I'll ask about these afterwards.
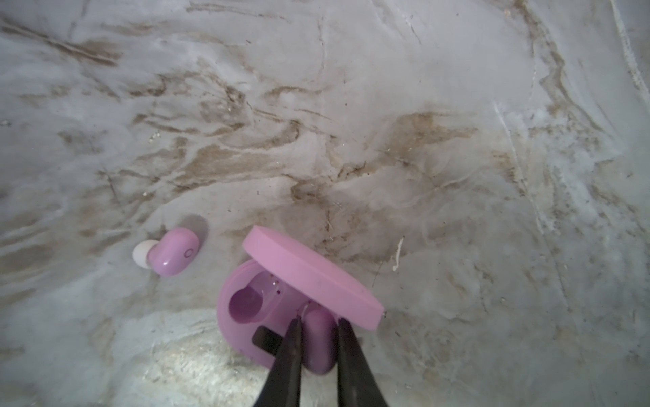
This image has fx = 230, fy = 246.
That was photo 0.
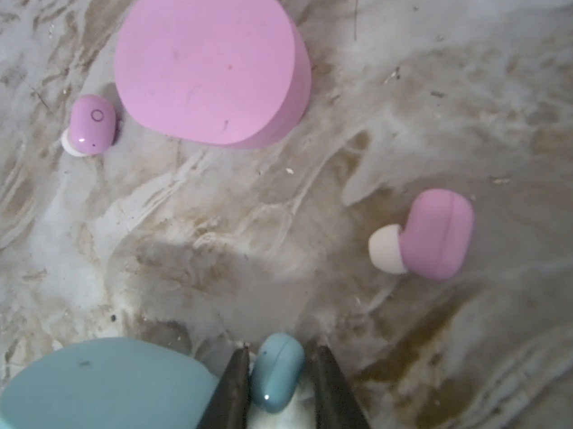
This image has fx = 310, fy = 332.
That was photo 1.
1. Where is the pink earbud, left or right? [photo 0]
left
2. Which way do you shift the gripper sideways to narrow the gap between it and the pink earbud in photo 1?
right
